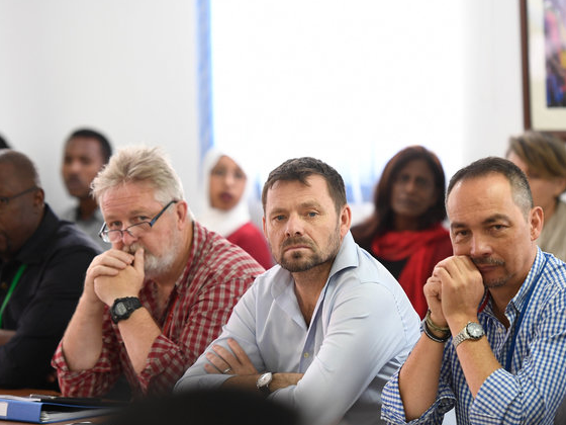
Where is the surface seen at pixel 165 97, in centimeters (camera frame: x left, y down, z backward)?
(72, -70, -1212)

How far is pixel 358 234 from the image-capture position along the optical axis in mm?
9542

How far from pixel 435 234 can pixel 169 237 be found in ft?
8.74

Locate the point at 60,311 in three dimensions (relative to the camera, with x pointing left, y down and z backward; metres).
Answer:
(0.80, 0.35, -7.10)

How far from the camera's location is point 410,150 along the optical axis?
9363 millimetres

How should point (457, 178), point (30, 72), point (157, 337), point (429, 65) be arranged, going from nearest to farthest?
point (457, 178)
point (157, 337)
point (429, 65)
point (30, 72)

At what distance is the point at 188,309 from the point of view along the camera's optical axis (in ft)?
21.1

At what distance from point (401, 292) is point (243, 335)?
0.51 metres

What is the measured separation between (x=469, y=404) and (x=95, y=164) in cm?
737

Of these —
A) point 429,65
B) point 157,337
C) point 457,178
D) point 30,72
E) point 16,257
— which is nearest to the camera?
point 457,178

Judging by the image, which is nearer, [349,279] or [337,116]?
[349,279]

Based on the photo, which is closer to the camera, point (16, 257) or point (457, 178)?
point (457, 178)

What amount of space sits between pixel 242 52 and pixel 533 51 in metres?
2.45

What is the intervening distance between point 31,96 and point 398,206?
4.30m

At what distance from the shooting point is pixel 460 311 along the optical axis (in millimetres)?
4715

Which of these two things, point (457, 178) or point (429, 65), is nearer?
point (457, 178)

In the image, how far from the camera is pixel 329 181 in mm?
5781

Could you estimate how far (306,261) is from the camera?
18.4 ft

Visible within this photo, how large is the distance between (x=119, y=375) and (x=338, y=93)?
4.57 metres

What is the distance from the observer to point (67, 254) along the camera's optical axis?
7402 mm

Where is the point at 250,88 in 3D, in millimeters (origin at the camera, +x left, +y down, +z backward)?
(193, -729, -11621)

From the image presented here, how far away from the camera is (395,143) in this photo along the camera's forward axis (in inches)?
425

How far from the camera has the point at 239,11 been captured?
11.7m
